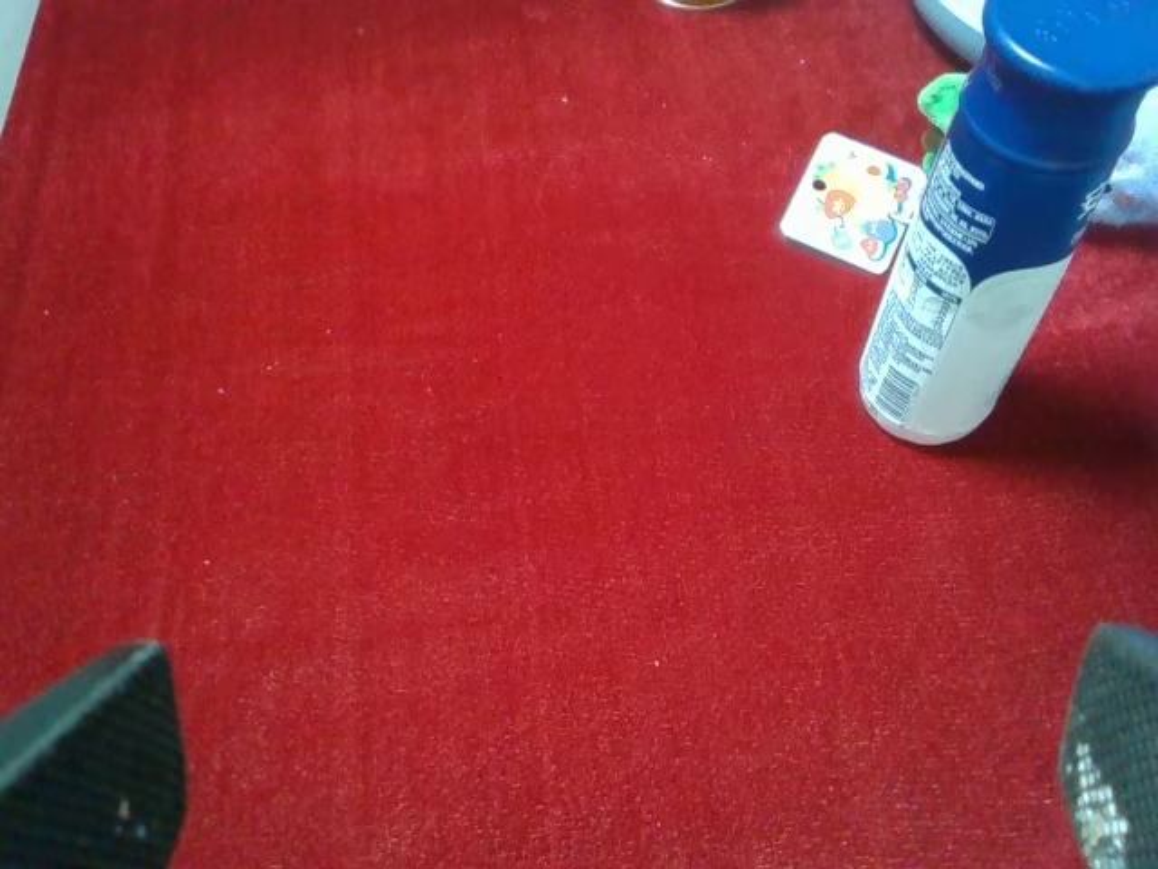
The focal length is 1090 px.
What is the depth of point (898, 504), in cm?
40.6
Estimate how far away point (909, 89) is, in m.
0.515
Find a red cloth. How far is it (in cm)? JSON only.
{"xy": [455, 455], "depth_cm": 41.8}
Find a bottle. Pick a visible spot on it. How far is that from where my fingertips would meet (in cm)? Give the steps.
Where the fingertips would meet: at (619, 708), depth ~ 12.4 cm
Bottle: at (977, 238), depth ~ 32.4 cm
Forward = object depth - fingertip depth = 32.4 - 12.4 = 20.0 cm
Right of the fingertips ~ 11.0 cm
Down from the fingertips ~ -9.0 cm
Distance = sqrt(forward**2 + right**2 + down**2) = sqrt(20.0**2 + 11.0**2 + (-9.0)**2) = 24.5 cm
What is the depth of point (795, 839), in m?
0.347
